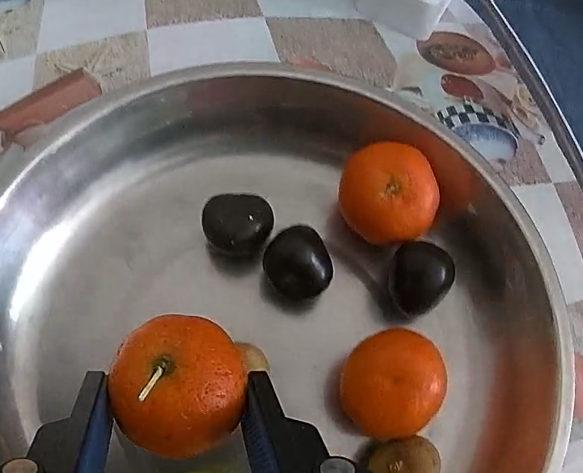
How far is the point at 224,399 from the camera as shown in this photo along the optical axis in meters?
0.101

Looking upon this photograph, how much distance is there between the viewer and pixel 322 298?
0.584ft

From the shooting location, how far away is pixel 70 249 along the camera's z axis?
17.0 cm

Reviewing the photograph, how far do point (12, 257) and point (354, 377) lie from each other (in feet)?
0.439

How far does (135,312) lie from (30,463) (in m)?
0.103

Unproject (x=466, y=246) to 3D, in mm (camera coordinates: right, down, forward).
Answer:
(74, 3, 182)

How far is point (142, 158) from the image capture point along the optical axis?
18.3cm

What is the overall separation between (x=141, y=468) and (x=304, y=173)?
0.448ft

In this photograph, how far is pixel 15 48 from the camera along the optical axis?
22.1 centimetres

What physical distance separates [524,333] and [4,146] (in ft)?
0.818

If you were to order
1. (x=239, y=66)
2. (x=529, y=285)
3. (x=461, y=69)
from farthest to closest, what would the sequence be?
(x=461, y=69), (x=239, y=66), (x=529, y=285)

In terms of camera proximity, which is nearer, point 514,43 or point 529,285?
point 529,285

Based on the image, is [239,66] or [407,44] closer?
[239,66]

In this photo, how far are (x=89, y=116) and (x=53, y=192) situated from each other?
3.4 cm

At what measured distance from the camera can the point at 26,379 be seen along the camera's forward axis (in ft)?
0.478

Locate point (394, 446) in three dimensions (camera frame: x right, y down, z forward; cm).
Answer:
(3.8, 6.8, 14.0)

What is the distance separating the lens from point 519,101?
9.48 inches

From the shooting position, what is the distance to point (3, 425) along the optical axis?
0.431ft

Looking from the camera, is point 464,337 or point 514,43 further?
point 514,43

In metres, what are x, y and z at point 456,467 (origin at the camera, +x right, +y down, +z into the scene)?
(0.068, 0.084, 0.152)

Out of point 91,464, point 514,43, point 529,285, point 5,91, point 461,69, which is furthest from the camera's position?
point 514,43

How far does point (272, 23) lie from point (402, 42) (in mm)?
77

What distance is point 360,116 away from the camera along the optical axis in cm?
18.8
